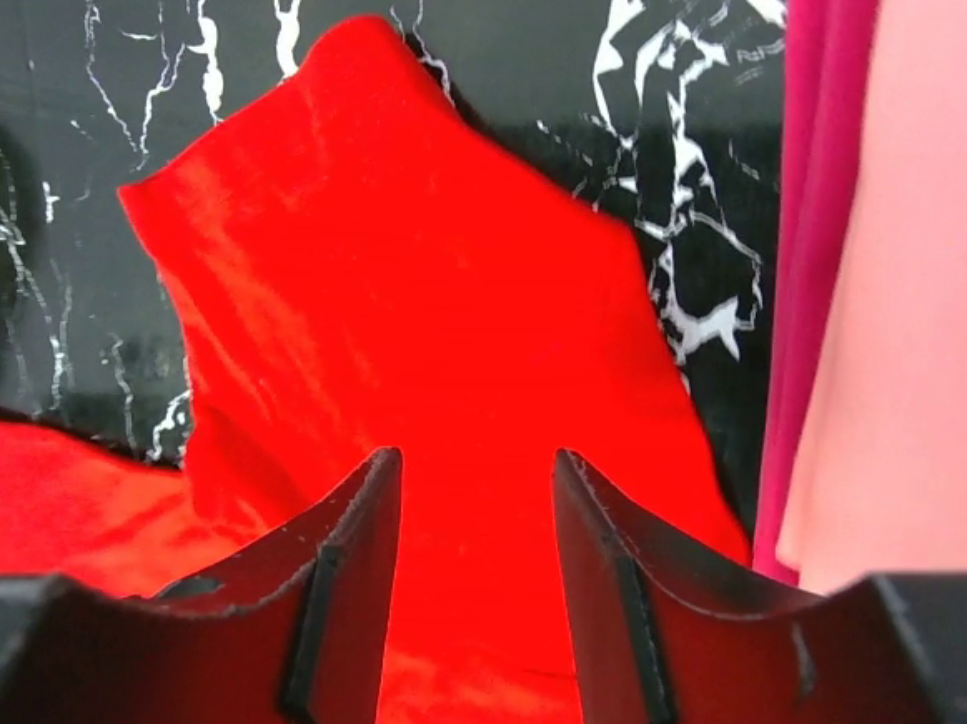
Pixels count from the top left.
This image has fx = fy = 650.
sideways move needed to align with the red cloth at <381, 282>? No need to be exact. Tell me briefly.
Roughly 29 mm left for the red cloth at <381, 282>.
What's the along-axis gap between the gripper tips and the red cloth at <381, 282>? No need to be exact. Tell me briefly.
Something like 71 mm.
